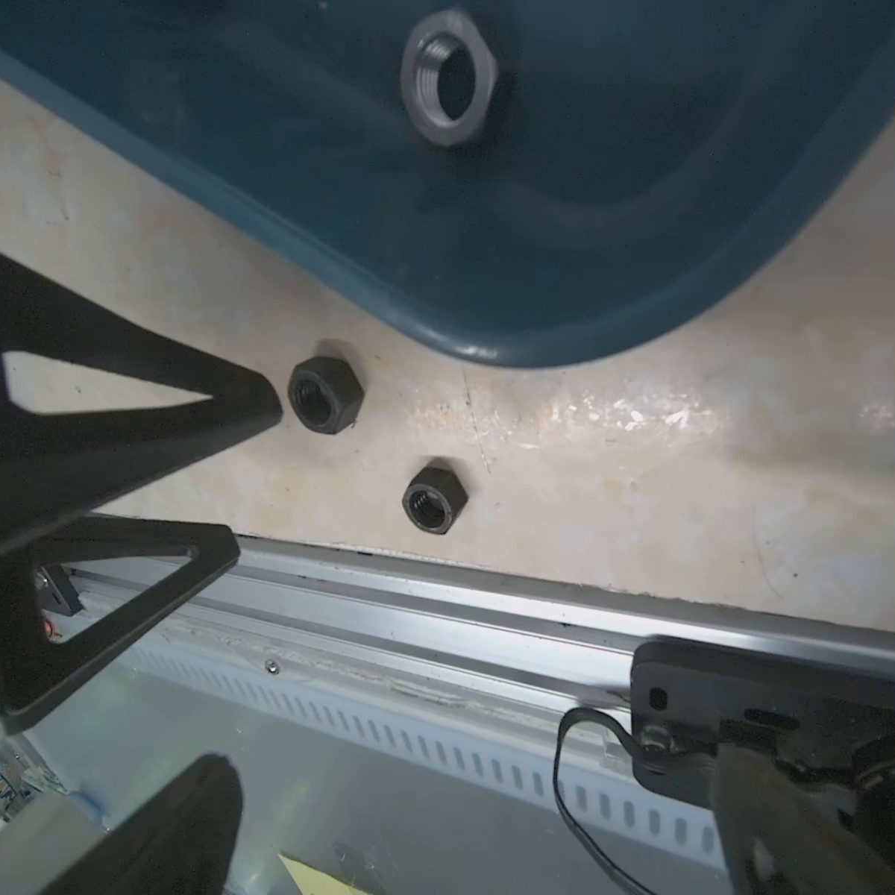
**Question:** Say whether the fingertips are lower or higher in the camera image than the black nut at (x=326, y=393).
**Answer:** Lower.

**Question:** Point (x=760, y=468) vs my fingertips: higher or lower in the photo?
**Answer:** Higher.

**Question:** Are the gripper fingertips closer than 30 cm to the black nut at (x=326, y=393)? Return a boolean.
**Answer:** True

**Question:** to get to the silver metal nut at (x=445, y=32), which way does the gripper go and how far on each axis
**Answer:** 0.9 cm left, 12.2 cm up and 8.4 cm forward.

